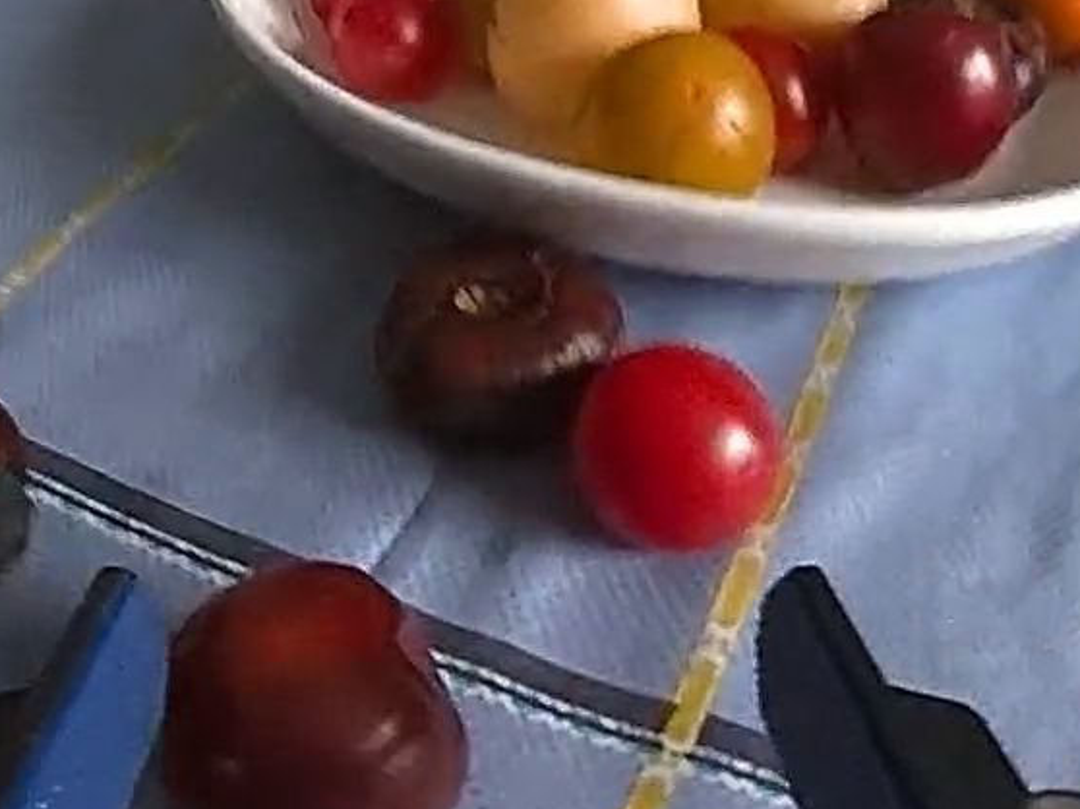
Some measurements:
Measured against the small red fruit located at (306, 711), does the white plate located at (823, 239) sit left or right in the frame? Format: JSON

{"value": "right"}

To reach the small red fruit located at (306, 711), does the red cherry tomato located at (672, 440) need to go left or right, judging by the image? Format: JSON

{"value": "left"}

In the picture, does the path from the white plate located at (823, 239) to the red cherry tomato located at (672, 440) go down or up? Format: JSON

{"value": "down"}

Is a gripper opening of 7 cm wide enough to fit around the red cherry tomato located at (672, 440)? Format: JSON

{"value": true}

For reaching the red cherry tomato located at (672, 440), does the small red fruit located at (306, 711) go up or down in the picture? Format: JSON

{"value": "up"}

